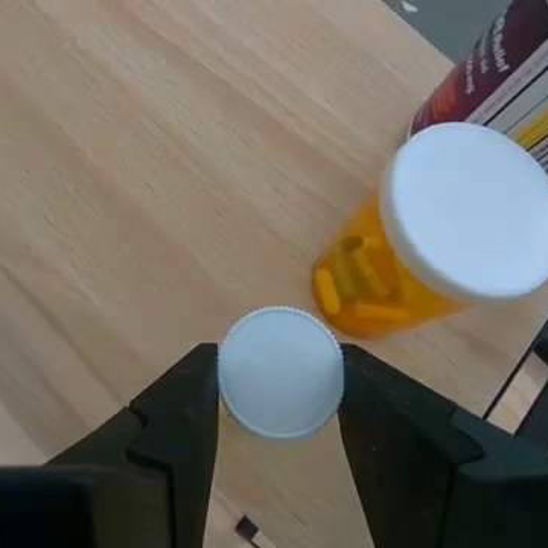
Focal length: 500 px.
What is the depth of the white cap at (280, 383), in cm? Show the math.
Real size ≈ 2.6 cm
Edge pixels: (280, 306), (280, 437)
Size in the image = 437 − 306 = 131 px
Depth = focal length × real size ÷ size in the image = 500 × 2.6 ÷ 131 = 9.9 cm
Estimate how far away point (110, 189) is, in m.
0.169
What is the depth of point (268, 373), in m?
0.101
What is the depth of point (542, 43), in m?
0.128
